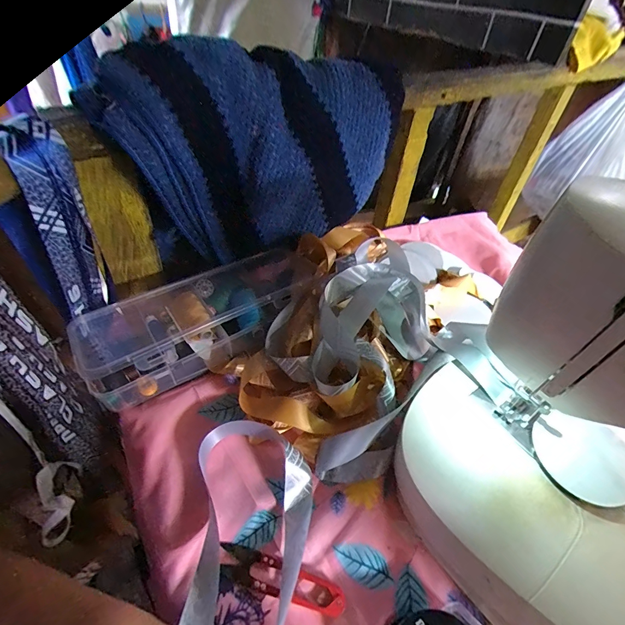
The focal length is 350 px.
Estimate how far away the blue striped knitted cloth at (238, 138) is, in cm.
39.0
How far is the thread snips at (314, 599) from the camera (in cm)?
26.8
